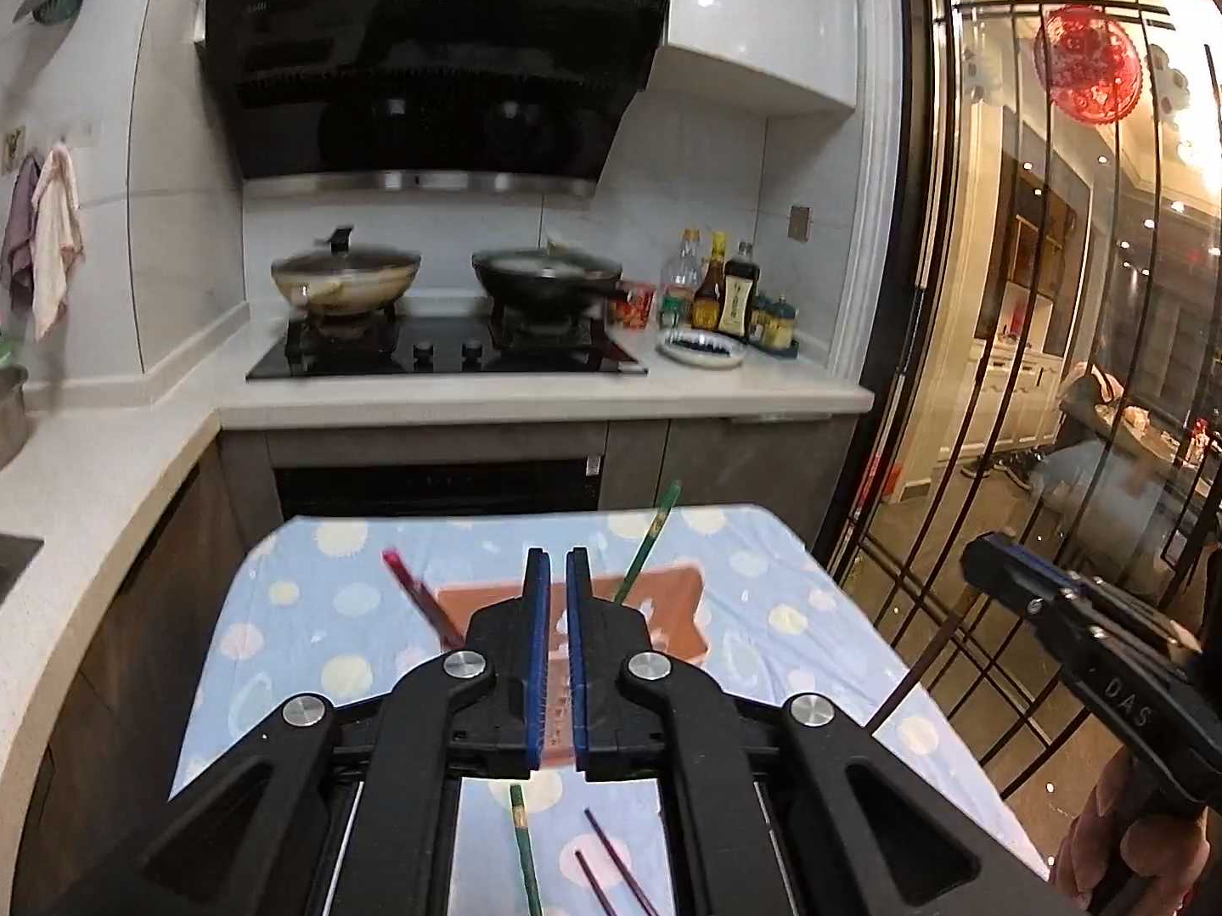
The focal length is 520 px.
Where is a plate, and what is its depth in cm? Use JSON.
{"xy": [694, 348], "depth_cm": 110.8}
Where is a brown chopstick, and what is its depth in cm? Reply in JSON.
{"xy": [619, 862], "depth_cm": 26.4}
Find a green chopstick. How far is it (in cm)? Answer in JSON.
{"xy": [515, 793], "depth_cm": 31.3}
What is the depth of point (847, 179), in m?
1.02
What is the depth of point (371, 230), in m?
1.20
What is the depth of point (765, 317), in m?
1.25
